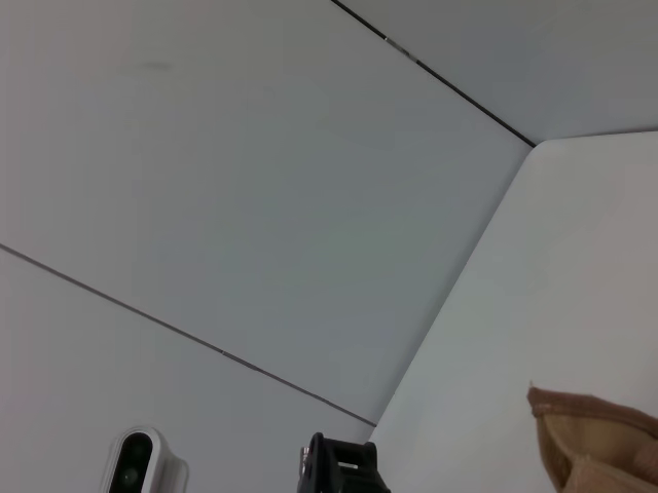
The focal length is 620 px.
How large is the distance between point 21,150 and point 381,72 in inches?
14.75

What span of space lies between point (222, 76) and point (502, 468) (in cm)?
45.7

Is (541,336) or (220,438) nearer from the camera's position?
(541,336)

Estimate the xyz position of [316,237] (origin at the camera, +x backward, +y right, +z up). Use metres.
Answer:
(-0.696, -0.022, 0.012)

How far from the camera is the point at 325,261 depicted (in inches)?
27.70

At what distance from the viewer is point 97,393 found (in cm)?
65.7

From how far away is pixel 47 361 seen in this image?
0.637 metres

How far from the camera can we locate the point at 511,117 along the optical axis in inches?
28.10

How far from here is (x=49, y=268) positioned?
0.625 metres

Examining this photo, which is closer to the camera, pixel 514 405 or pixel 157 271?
pixel 514 405

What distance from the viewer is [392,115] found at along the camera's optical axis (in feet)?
2.288

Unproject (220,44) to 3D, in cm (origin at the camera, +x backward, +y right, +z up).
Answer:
(-63.4, -11.6, 20.6)

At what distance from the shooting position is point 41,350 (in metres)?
0.634

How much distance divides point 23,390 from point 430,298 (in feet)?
1.484

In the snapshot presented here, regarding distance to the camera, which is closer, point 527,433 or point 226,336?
point 527,433

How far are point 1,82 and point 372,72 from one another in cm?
36.7

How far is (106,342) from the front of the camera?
0.651 m
